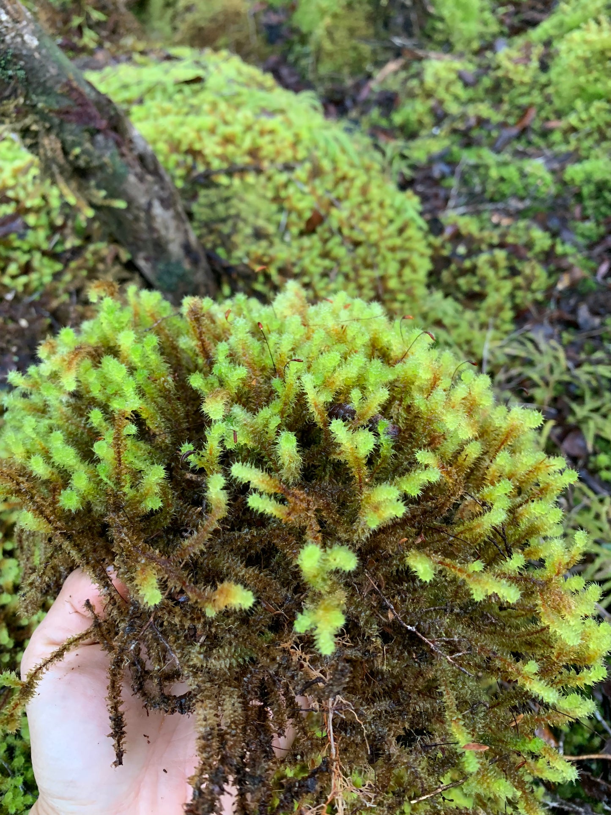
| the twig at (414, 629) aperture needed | 0.002 m |
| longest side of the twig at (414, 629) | 0.043 m |
